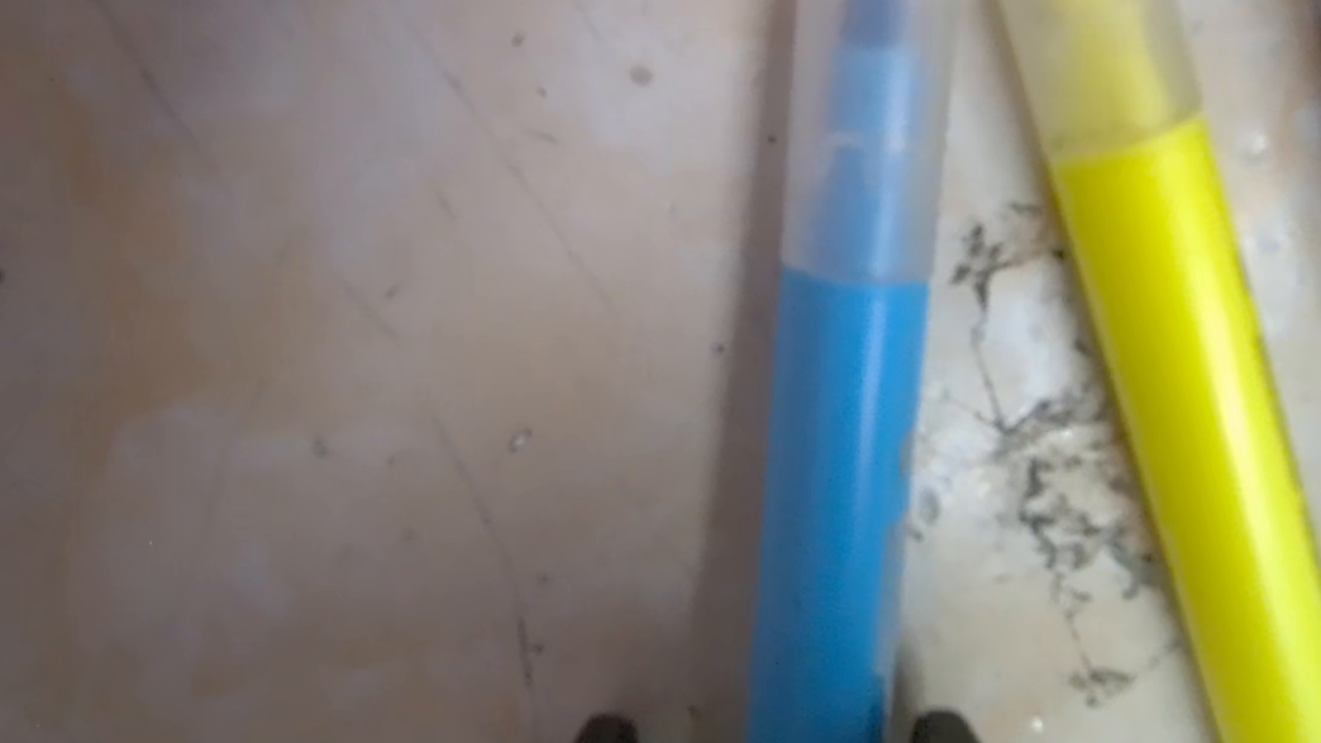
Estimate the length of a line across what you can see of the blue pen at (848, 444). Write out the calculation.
Real size ≈ 1.3 cm
Opposite edges: (769, 439), (906, 449)
Size in the image = sqrt((906 - 769)^2 + (449 - 439)^2) = 137 px
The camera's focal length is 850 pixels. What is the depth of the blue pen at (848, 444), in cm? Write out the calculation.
Distance = focal length * real size / size in the image = 850 * 1.3 / 137 = 8.1 cm
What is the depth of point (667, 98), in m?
0.086
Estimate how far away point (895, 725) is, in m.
0.100
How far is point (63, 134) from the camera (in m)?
0.082
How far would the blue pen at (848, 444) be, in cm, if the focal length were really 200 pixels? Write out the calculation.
Distance = focal length * real size / size in the image = 200 * 1.3 / 137 = 1.9 cm
